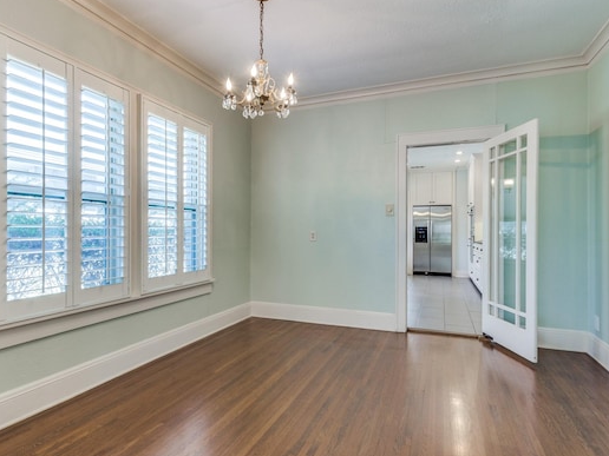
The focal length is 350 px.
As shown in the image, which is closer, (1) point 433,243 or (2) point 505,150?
(2) point 505,150

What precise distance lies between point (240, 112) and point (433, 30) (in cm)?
255

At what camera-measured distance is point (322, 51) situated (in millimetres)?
3387

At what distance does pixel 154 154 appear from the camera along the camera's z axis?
10.4ft

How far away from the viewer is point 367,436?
213 cm

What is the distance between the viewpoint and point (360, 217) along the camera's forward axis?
14.8 ft

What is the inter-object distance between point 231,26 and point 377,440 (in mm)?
3262

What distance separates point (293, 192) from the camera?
479 cm

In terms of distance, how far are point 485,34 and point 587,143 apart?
159 cm

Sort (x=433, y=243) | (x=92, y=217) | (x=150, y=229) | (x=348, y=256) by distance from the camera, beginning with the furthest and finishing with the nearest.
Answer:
1. (x=433, y=243)
2. (x=348, y=256)
3. (x=150, y=229)
4. (x=92, y=217)

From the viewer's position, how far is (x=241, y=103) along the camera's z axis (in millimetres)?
2491

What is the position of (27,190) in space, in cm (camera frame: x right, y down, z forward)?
(-174, -24, 213)

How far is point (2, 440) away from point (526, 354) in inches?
160

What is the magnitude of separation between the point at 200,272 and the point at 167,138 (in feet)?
4.79

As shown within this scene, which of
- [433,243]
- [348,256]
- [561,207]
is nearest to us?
[561,207]

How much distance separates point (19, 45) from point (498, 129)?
434 centimetres

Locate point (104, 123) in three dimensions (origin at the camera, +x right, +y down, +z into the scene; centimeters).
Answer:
(-158, -83, 269)

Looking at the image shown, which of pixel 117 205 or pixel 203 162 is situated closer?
pixel 117 205

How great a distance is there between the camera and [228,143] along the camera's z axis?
4420 mm

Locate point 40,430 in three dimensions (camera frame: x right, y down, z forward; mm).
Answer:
(-1595, 1225, 2063)

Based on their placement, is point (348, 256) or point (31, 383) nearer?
point (31, 383)

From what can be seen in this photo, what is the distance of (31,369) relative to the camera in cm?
224

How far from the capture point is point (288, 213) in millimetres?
4814
